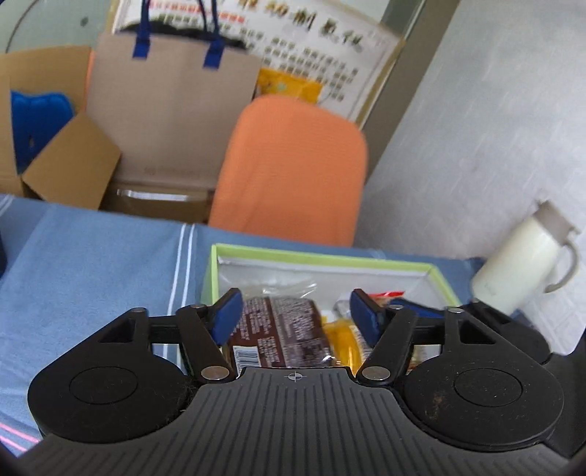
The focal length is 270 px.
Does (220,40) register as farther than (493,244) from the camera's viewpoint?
No

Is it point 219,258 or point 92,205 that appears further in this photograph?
point 92,205

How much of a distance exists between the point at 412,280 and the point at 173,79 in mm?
633

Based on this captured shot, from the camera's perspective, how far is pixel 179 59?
1.609 feet

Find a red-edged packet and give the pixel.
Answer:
[385, 295]

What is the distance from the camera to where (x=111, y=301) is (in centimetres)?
22.2

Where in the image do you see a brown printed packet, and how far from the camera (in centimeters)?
[282,330], 21.1 centimeters

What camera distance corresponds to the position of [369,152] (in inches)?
41.01

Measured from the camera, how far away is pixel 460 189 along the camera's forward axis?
27.29 inches

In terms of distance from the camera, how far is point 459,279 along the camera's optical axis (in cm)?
51.2

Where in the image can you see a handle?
[574, 266]

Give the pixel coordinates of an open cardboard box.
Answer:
(55,157)

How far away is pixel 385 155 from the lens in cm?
103.0

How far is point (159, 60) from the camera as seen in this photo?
1.552ft

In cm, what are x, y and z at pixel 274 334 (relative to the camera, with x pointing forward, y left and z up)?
(20.6, 1.9, -8.2)

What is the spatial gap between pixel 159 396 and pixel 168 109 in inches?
26.07

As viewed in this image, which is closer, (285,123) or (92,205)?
(92,205)

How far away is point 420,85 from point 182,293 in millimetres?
1031

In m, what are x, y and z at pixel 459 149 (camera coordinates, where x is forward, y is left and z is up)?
(0.698, -0.487, 0.249)

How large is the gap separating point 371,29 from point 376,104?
0.959 ft

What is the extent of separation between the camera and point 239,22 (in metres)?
0.64
